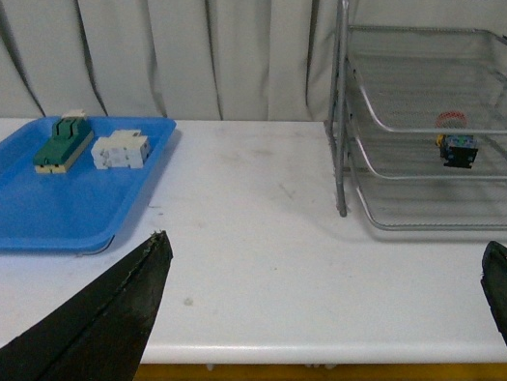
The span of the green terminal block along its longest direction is 114 millimeters.
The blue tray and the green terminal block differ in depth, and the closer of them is the blue tray.
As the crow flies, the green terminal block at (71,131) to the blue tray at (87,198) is 146 millimeters.
